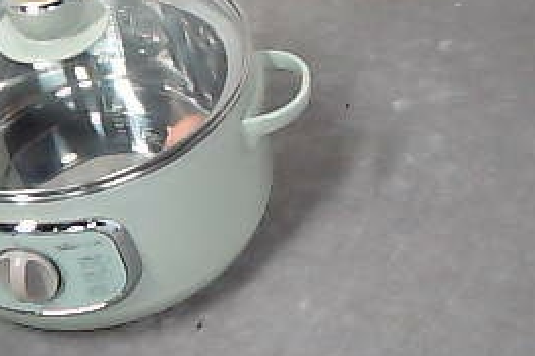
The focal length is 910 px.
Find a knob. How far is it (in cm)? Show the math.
Position in the image: (25, 271)
Edges: (4, 250), (51, 297)
Size in pixels = √((51 - 4)² + (297 - 250)²) = 66 px
Actual size ≈ 4.0 cm
Depth = focal length · actual size / size in pixels = 910 · 4.0 / 66 = 55.2 cm
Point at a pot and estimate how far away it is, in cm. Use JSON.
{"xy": [72, 123], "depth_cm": 67.9}
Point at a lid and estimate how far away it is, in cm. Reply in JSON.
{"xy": [94, 82], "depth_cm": 66.2}
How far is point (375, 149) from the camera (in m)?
0.688
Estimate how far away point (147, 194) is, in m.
0.510
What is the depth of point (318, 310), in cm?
59.4
